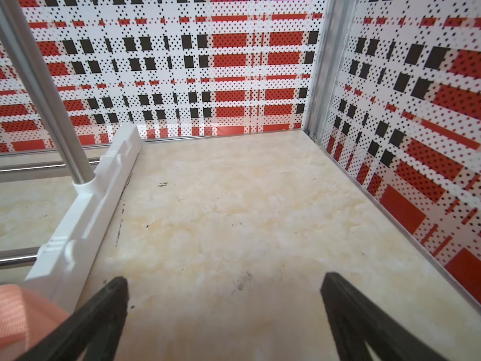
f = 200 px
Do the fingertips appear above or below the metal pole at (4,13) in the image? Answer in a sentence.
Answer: In the image, the fingertips are below the metal pole at (4,13).
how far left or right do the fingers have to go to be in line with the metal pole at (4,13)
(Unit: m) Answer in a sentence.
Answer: Lining my fingers up with the metal pole at (4,13) takes a sideways move of 0.170 metres left.
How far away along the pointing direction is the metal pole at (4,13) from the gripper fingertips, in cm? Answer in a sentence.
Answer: The gripper's remaining advance to be level with the metal pole at (4,13) is 12.6 centimetres.
